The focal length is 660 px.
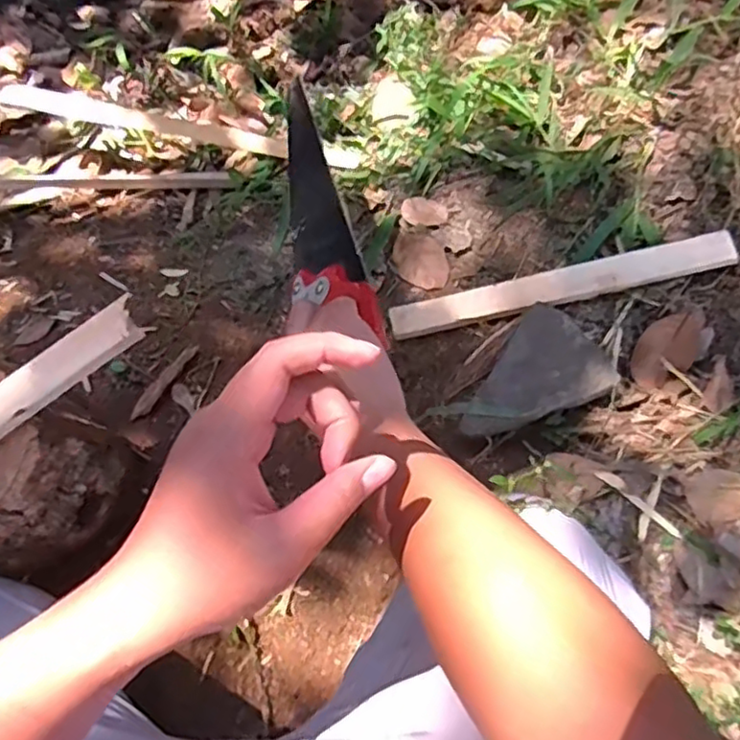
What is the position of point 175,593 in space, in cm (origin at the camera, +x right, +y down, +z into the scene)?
(-8.3, 9.5, 28.2)

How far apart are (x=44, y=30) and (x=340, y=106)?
73.7cm

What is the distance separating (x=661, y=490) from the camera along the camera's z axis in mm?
716

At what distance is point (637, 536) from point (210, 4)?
4.807 ft

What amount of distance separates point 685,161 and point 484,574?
2.264 feet

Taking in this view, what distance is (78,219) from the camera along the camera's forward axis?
1.046m

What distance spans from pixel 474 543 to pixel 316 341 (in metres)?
0.129

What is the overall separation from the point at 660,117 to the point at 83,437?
0.778m

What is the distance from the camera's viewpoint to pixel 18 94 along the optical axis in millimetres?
1265

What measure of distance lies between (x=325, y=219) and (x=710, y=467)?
0.481 metres

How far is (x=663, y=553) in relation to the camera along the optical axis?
72.1cm

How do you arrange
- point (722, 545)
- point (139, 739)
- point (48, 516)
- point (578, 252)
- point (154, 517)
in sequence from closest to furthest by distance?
1. point (154, 517)
2. point (139, 739)
3. point (48, 516)
4. point (722, 545)
5. point (578, 252)

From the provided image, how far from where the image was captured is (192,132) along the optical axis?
1189 mm

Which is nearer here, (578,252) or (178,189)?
(578,252)

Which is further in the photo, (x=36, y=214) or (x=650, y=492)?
(x=36, y=214)

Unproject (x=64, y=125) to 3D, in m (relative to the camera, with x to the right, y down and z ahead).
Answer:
(-0.576, -0.462, 1.250)

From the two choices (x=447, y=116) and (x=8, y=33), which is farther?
(x=8, y=33)

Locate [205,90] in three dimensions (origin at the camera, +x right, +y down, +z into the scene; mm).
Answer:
(-330, -562, 1332)

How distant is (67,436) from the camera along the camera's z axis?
65.0cm

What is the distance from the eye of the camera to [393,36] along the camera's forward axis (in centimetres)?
111.7

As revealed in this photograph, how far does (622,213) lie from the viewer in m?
0.805

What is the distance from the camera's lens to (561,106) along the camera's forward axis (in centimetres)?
88.5

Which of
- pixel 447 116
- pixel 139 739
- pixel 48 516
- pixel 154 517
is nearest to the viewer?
pixel 154 517
